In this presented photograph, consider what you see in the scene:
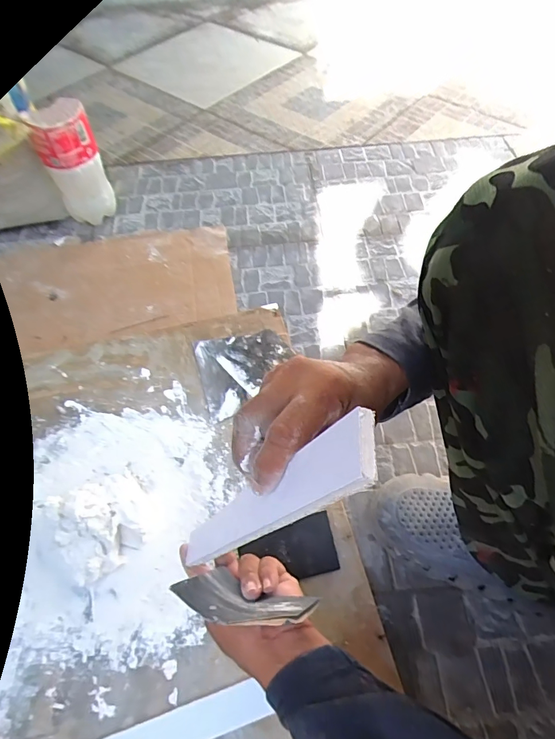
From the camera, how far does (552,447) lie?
0.732 feet

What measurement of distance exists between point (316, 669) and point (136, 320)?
0.579 m

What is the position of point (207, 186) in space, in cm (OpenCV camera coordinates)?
(-15.2, -40.0, 93.5)

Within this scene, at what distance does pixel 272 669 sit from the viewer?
0.333 m

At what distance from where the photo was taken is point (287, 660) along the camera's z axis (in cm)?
33.1

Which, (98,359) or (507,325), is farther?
(98,359)

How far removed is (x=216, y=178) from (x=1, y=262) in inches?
18.43

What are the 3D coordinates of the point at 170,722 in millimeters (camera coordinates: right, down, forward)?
(-108, 357, 433)

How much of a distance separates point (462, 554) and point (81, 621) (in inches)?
16.98

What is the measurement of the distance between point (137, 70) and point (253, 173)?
22.63 inches

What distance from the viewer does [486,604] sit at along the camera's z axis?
48.8cm

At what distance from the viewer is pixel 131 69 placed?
1.194 meters

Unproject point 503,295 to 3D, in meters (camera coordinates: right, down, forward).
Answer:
(0.112, -0.036, 0.212)

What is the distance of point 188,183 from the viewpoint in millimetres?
938

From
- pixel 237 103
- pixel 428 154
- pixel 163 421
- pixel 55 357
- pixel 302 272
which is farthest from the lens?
pixel 237 103

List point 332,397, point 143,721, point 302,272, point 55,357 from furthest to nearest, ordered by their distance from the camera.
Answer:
point 302,272 → point 55,357 → point 143,721 → point 332,397

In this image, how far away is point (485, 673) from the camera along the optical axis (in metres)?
0.458

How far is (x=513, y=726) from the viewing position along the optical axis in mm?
431

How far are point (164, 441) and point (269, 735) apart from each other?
0.348 metres

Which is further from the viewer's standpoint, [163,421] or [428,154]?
[428,154]

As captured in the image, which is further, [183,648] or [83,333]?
[83,333]

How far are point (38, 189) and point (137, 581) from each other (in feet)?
2.348

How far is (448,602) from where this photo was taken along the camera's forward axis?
1.614 ft
